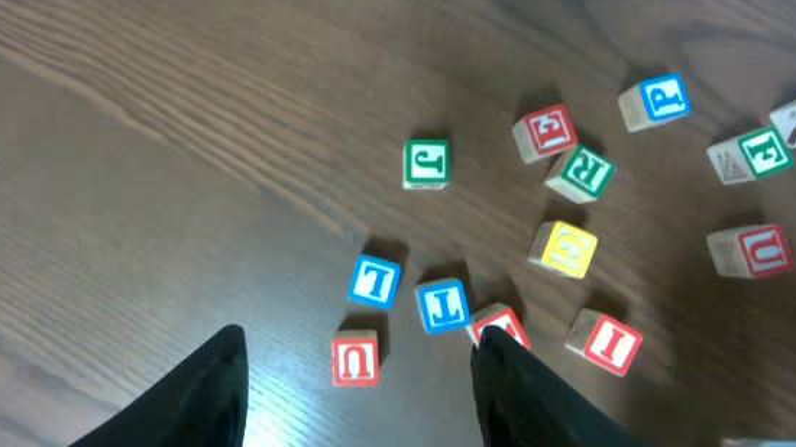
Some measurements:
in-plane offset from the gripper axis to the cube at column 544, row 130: 13.1 cm to the right, 3.5 cm down.
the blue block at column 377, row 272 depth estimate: 31.6 cm.
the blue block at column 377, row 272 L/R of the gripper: Right.
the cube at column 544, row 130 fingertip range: 27.4 cm.
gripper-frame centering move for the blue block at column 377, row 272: 1.4 cm to the right, 11.8 cm down.
